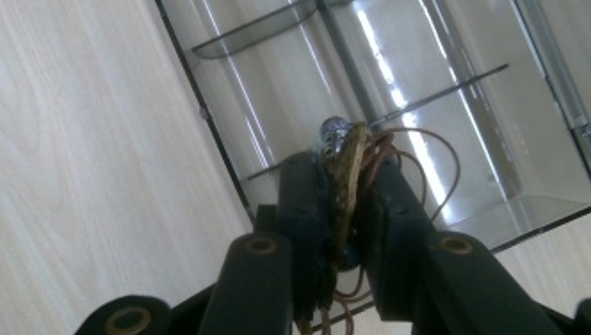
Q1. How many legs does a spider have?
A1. Eight legs

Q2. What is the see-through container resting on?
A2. A pale, wood-grain surface

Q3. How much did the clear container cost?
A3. I can't tell its price from the photo.

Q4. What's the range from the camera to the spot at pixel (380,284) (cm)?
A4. 8.2cm

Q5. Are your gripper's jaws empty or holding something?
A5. They are holding a bundle that includes thin brown cords.

